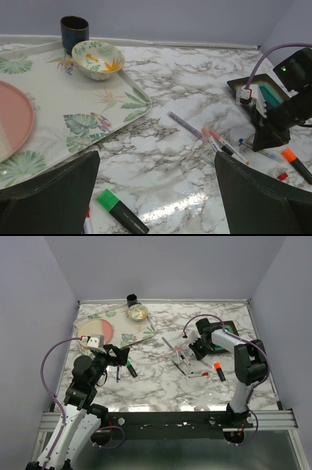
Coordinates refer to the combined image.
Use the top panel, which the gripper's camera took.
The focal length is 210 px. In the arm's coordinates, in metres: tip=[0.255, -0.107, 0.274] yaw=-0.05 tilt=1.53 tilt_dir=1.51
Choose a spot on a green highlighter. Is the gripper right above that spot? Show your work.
Green highlighter: at (124, 215)
Where the gripper would land: (119, 231)
Gap right in the picture ≈ 0.004 m
Gap up in the picture ≈ 0.022 m
Picture right, in the arm's axes = (cos(yaw), sin(yaw)) = (cos(-0.05), sin(-0.05)) = (0.999, -0.050)
Picture up, in the arm's axes = (-sin(yaw), cos(yaw)) = (0.050, 0.999)
Move = gap right × picture right + gap up × picture up = 0.004 × (0.999, -0.050) + 0.022 × (0.050, 0.999) = (0.005, 0.022) m
Goal = tip + move = (0.255, -0.107) + (0.005, 0.022) = (0.260, -0.085) m
Length of the move = √(0.005² + 0.022²) = 0.023 m
Lined up (within 0.02 m)? 0.023 ≥ 0.02, so no
